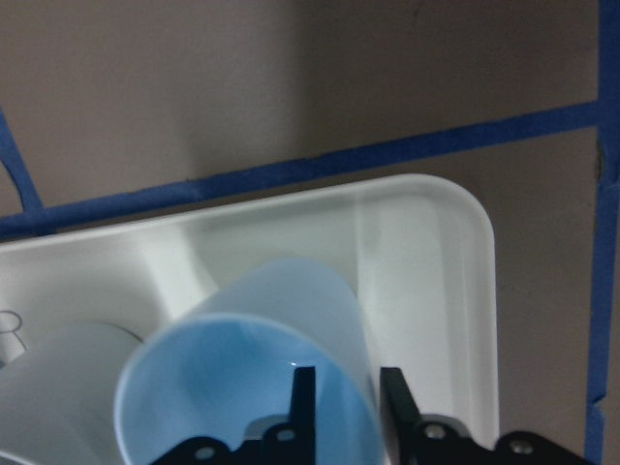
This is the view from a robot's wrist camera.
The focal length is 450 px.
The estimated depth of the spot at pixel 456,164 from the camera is 7.4 inches.
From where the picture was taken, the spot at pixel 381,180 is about 7.4 inches away.
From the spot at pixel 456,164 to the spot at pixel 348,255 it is 2.4 inches.
